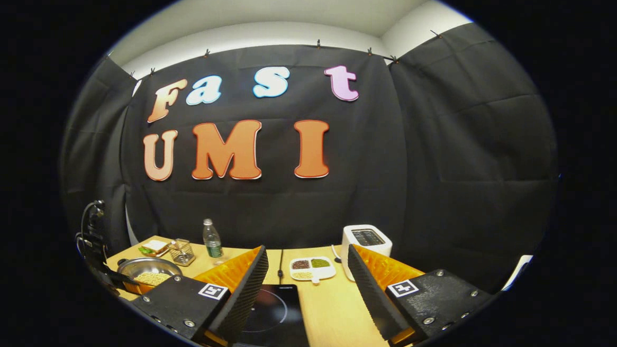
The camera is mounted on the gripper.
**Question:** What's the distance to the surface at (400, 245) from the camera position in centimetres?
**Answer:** 82.6

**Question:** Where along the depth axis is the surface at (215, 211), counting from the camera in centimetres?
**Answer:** 72.9

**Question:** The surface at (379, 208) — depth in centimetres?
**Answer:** 83.6

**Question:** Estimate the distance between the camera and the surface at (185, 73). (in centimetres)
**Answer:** 70.2

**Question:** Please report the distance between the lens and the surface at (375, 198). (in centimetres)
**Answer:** 83.5

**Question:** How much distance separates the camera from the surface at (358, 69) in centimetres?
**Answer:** 86.5

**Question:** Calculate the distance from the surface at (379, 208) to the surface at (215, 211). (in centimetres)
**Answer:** 84.5

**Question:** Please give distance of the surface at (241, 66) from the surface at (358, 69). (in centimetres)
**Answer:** 72.6

